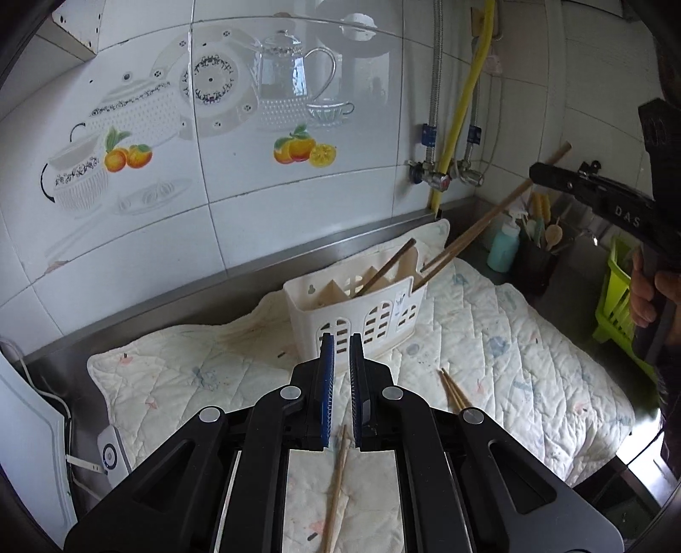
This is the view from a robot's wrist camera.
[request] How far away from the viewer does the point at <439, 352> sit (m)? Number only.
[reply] 0.391
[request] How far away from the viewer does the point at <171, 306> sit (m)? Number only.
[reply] 0.319
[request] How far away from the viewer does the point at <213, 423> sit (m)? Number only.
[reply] 0.060
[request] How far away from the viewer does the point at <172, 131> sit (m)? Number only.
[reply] 0.228
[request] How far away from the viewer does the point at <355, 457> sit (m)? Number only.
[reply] 0.262
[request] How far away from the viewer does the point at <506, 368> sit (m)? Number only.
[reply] 0.350
